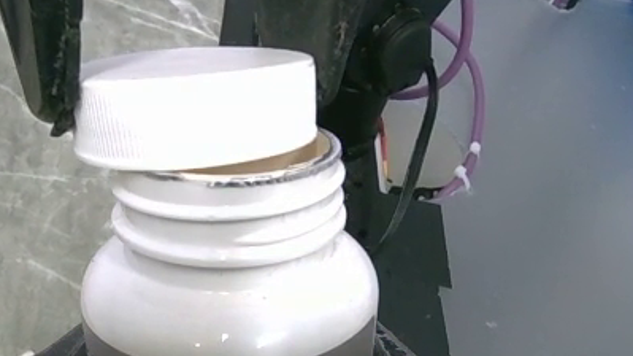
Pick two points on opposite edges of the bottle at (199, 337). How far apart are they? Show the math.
Actual size ~ 4.5 cm
Endpoints: (86, 341), (373, 332)
Apparent size = sqrt((373 - 86)**2 + (341 - 332)**2) = 287 px
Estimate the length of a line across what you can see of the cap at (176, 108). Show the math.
Actual size ~ 3.3 cm
Endpoints: (78, 113), (314, 102)
Apparent size = sqrt((314 - 78)**2 + (113 - 102)**2) = 236 px
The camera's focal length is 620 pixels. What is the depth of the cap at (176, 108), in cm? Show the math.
Distance from the camera = focal length * actual size / apparent size = 620 * 3.3 / 236 = 8.7 cm
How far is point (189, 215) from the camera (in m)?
0.082
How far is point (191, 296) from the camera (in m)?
0.087
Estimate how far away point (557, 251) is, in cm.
41.5
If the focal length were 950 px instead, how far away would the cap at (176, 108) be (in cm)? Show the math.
Distance from the camera = focal length * actual size / apparent size = 950 * 3.3 / 236 = 13.3 cm
